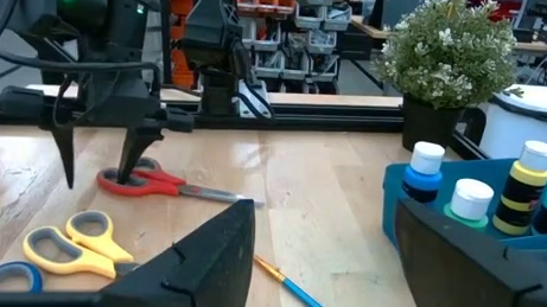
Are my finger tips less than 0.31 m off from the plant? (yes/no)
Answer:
No
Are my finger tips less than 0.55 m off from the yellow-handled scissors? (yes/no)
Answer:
Yes
